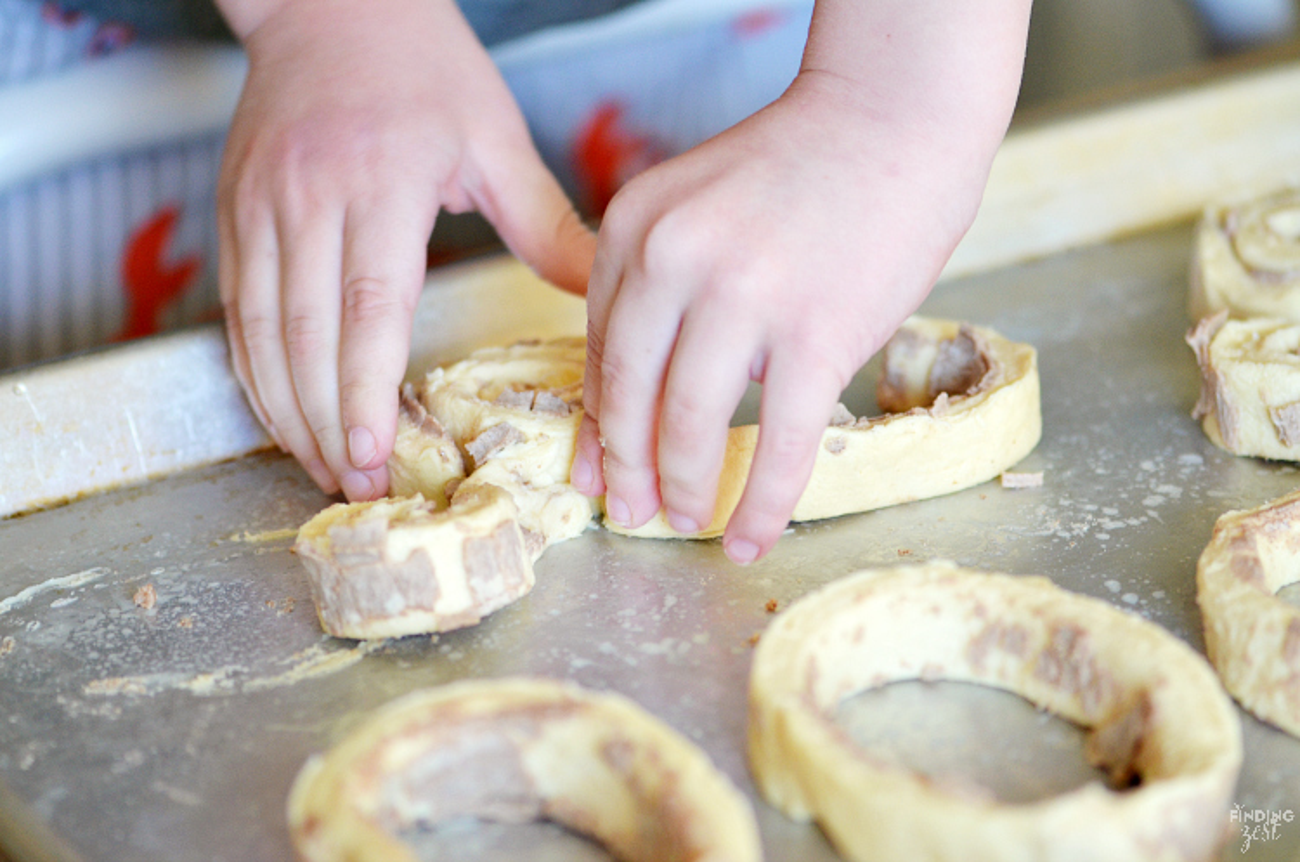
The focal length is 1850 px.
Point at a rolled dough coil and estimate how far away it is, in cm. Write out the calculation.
Pixel: (917, 432)
Edges: (612, 529), (1035, 370)
Size in pixels = sqrt((1035 - 612)**2 + (529 - 370)**2) = 452 px
Physical size ~ 9.5 cm
Distance = focal length * physical size / size in pixels = 1850 * 9.5 / 452 = 38.9 cm
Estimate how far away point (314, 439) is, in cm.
39.8
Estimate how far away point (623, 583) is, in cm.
36.4
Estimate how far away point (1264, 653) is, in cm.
31.8
